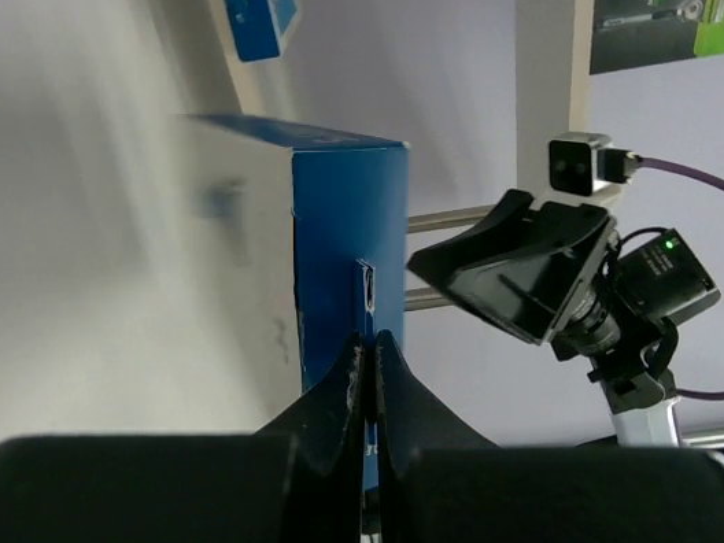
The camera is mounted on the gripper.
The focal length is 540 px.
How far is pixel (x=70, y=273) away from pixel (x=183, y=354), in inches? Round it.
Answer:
5 in
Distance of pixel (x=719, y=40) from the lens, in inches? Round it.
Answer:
20 in
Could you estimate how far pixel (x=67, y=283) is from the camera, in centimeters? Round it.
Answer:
28 cm
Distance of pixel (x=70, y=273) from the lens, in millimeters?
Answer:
281 mm
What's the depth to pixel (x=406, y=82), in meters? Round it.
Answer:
0.76 m
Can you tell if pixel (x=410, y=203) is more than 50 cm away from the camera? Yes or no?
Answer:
yes
